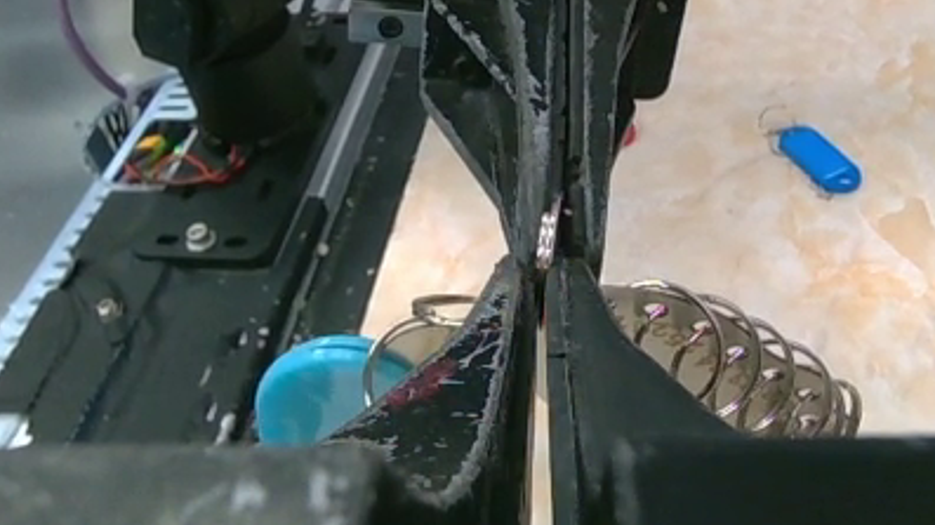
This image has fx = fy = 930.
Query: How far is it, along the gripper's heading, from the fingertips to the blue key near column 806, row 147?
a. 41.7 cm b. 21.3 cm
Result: b
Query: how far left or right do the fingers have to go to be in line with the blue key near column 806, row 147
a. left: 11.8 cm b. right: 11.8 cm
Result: b
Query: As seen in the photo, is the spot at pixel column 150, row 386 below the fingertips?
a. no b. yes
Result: b
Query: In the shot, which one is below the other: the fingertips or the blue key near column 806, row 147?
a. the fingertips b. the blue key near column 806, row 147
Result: a
